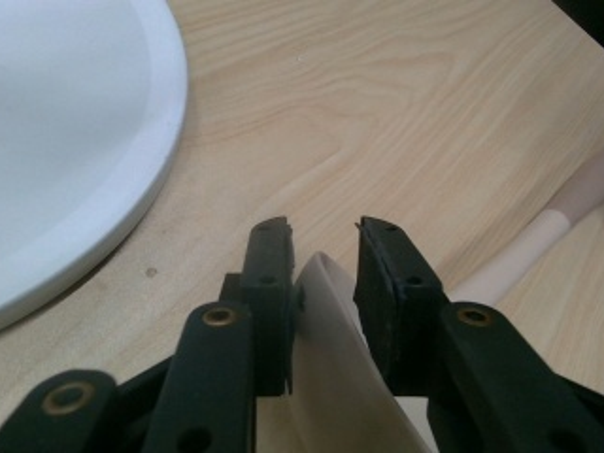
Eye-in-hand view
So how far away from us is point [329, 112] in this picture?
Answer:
187 mm
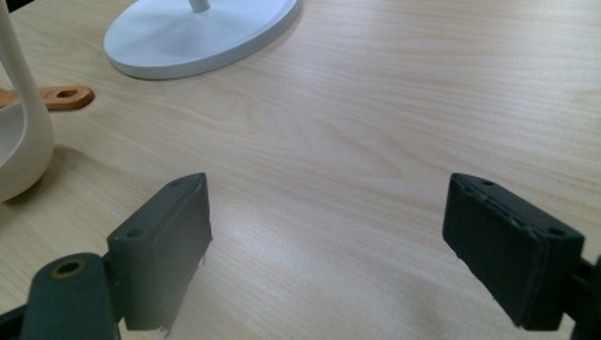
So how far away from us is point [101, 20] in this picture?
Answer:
366 mm
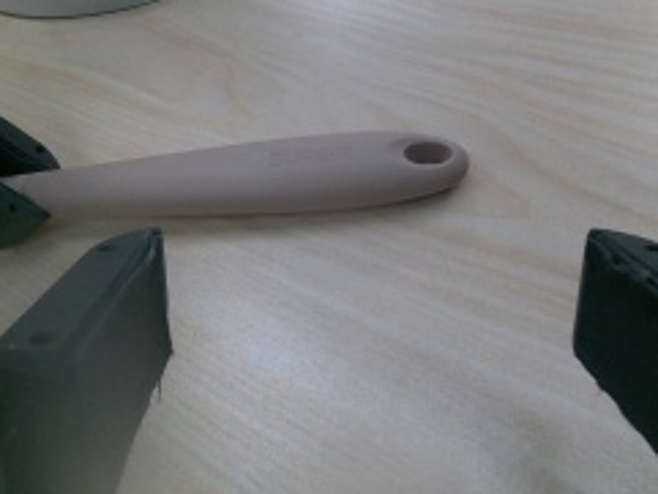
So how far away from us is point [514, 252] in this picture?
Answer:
157 mm
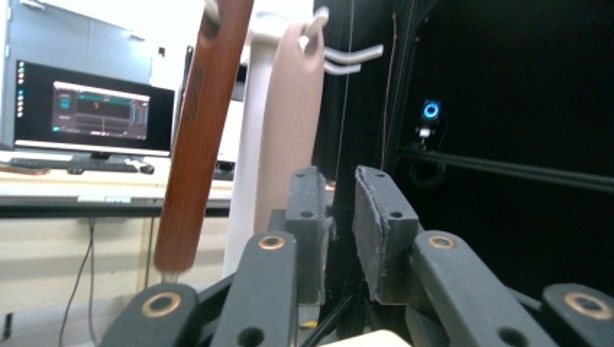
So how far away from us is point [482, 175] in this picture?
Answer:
1152 mm
